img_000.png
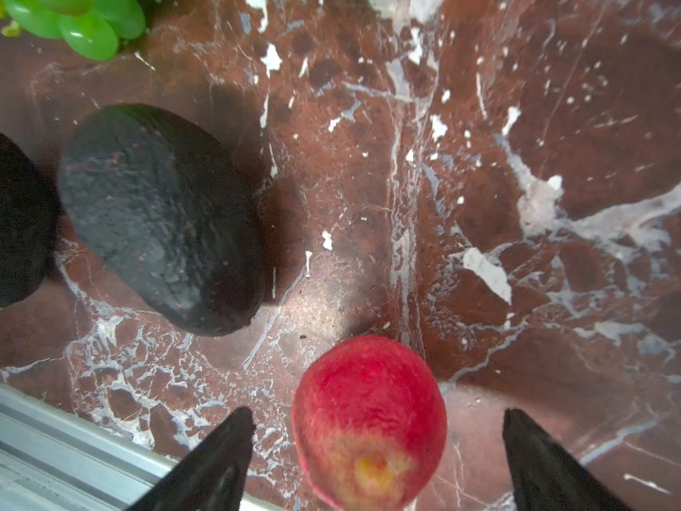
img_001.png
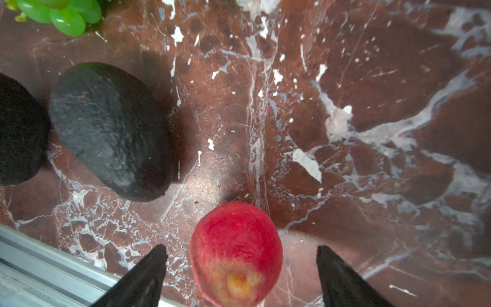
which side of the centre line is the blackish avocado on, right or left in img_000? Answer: left
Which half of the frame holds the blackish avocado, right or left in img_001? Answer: left
